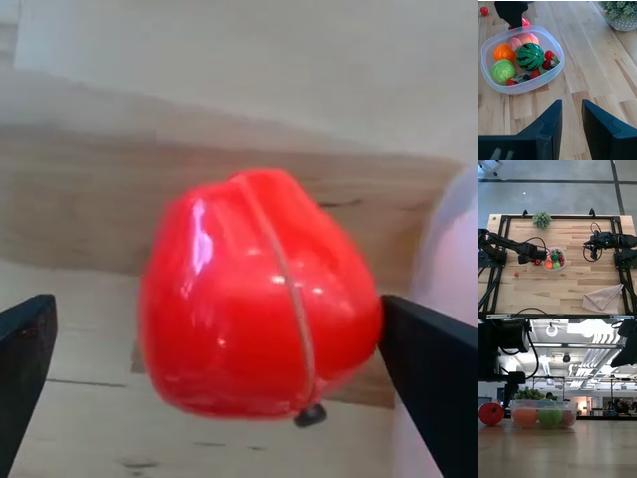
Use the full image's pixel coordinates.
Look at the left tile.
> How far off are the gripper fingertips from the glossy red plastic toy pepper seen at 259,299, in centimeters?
2.4 cm
